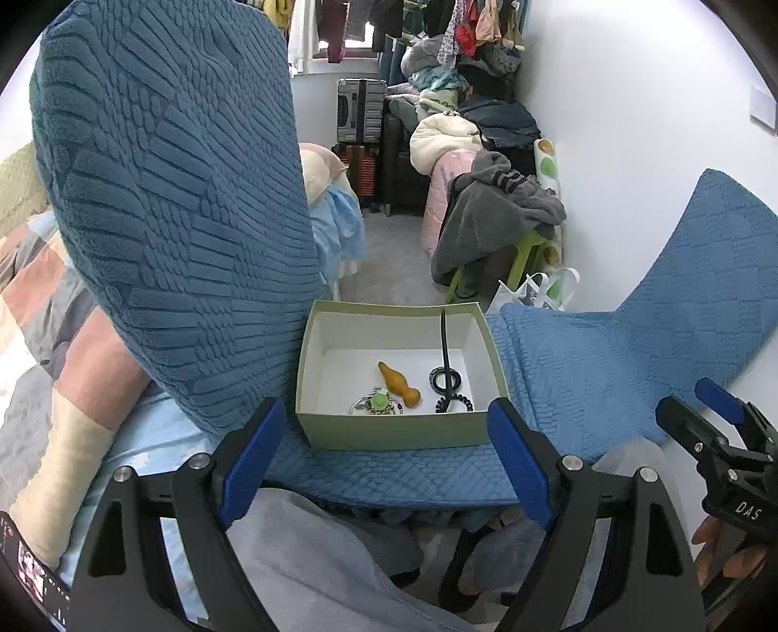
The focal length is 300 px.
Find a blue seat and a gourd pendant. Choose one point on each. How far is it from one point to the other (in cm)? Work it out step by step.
Blue seat: pixel (399, 472), depth ≈ 34.9 cm
Gourd pendant: pixel (400, 384), depth ≈ 42.4 cm
Gap in the image plane ≈ 10.2 cm
Depth gap = 42.4 - 34.9 = 7.5 cm
Straight-line distance = sqrt(gap in the image plane^2 + depth gap^2) = sqrt(10.2^2 + 7.5^2) = 12.7 cm
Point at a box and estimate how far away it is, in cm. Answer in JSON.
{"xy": [394, 428], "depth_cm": 31.7}
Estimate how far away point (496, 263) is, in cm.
115.9
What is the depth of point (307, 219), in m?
0.413
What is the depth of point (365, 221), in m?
1.680
